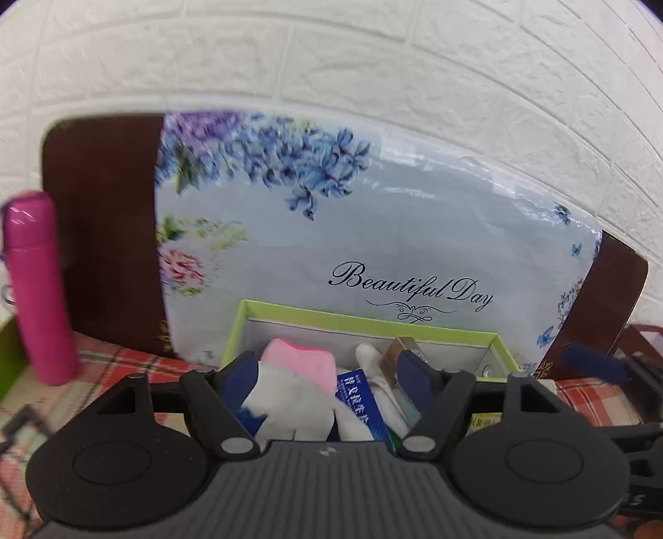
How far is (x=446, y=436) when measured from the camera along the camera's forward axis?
2.38 inches

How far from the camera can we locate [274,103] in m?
0.218

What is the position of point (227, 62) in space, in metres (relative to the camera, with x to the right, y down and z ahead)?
(-0.082, -0.179, 0.197)

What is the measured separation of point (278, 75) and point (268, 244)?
0.142 metres

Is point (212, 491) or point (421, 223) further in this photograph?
point (421, 223)

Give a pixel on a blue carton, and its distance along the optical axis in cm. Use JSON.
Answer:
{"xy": [359, 400], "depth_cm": 24.3}

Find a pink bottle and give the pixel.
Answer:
(35,290)

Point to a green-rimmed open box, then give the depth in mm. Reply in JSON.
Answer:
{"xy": [365, 321], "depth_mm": 291}

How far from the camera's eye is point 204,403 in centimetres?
7.8

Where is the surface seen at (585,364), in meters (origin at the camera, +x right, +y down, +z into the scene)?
(0.445, 0.145, 0.377)

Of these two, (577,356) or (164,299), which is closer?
(164,299)

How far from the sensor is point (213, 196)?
0.743 feet

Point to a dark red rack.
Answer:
[638, 353]

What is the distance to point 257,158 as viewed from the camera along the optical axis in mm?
218

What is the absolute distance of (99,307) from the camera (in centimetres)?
27.8

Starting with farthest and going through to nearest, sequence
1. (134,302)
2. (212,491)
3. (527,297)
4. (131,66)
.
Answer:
(527,297), (134,302), (131,66), (212,491)

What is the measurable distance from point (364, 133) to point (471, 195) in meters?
0.106

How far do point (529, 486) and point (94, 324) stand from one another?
0.406 meters

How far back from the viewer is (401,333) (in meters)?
0.297

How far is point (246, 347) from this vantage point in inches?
11.14

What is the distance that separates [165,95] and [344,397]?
305 millimetres
